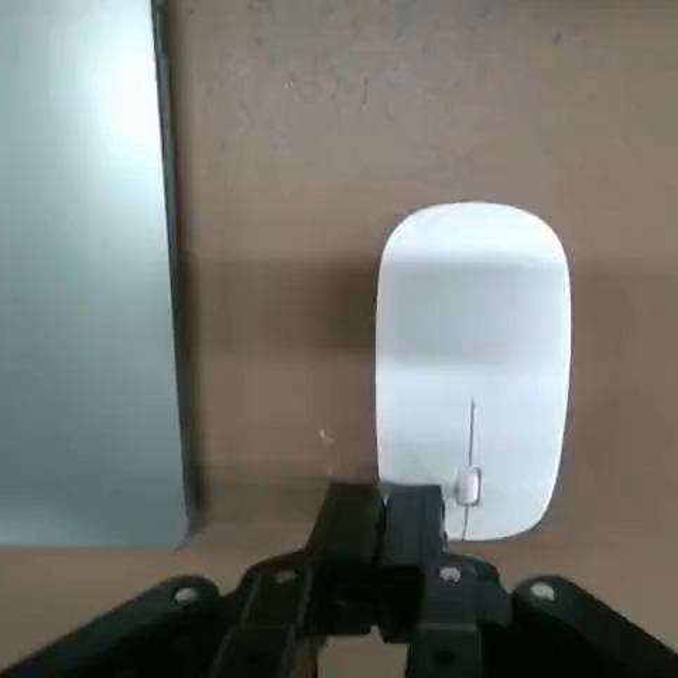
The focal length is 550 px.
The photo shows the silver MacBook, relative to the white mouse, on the left.
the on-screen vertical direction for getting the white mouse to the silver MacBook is down
